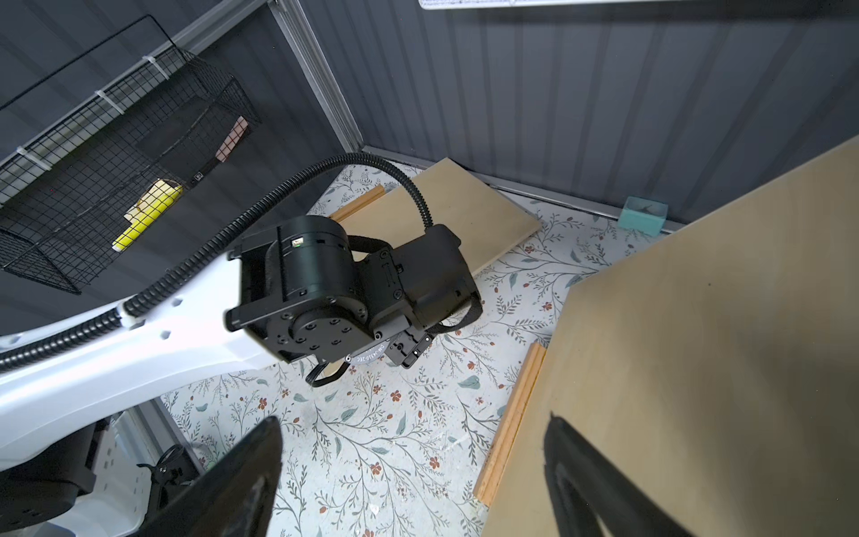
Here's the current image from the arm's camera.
1. What direction, left or right, puts the gripper in line with the large pale plywood board at x=699, y=370?
The answer is right.
2. How far away along the pointing direction is the large pale plywood board at x=699, y=370 from the gripper fingertips (millimetres)?
I'd say 91 mm.
